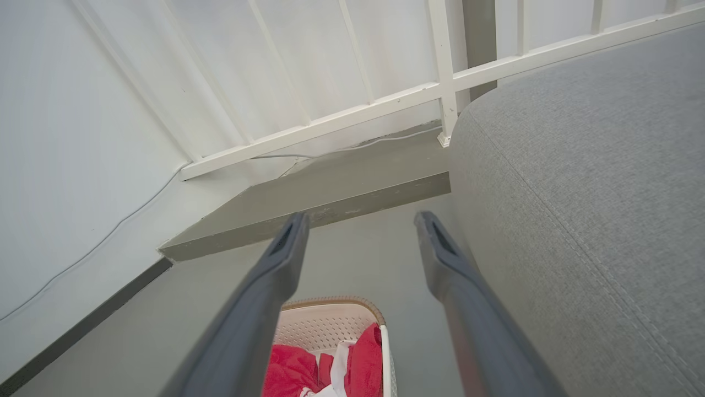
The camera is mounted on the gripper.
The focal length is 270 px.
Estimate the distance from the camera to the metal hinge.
I can't answer that: there isn't a metal hinge in the photo.
Point to the basket.
325,326
